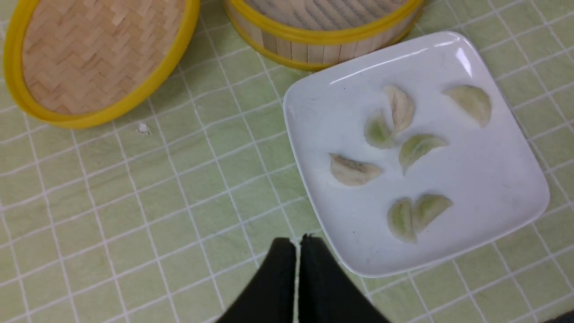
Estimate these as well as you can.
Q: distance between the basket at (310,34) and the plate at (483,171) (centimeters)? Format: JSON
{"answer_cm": 23.6}

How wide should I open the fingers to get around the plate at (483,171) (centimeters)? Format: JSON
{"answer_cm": 23.8}

